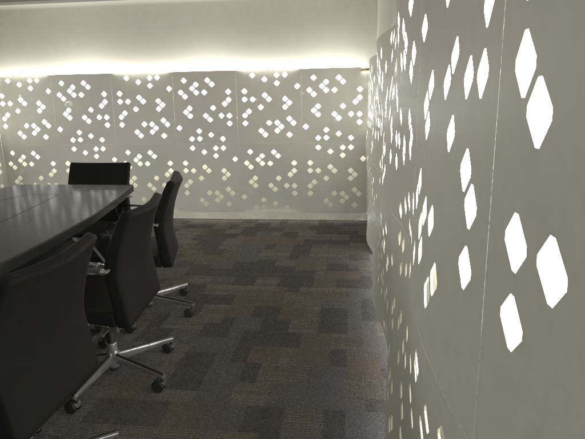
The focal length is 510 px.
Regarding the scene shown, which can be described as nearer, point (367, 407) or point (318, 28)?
point (367, 407)

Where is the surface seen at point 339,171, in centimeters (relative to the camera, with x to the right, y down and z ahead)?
(43, -45, 467)

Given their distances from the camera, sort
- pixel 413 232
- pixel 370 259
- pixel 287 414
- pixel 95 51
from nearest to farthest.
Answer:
pixel 413 232 < pixel 287 414 < pixel 370 259 < pixel 95 51

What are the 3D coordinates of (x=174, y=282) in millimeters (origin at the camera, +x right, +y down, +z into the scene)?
(-763, 408, 3277)

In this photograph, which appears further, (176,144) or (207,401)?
(176,144)

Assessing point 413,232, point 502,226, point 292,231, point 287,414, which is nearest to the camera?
point 502,226

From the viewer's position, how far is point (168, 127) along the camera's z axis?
187 inches

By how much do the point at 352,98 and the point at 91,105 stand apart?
96.7 inches

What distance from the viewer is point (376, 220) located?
2.84m

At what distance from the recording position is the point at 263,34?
461 cm

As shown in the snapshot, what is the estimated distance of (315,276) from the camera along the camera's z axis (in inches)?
132

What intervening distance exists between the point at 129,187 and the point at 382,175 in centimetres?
163

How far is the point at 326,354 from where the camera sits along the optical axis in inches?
91.4

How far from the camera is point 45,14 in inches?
189

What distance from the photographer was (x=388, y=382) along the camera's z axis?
1.61 m

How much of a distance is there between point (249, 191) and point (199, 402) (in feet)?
9.90

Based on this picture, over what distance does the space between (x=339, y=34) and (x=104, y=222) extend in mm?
2648

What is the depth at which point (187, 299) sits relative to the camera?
3.00 meters

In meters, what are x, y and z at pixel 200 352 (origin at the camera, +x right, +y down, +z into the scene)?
(-0.43, 0.62, 2.35)

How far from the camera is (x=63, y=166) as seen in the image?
4.98 m

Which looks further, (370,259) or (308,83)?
(308,83)

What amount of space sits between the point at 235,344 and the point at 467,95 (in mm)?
2015

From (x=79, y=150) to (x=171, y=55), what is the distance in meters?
1.29
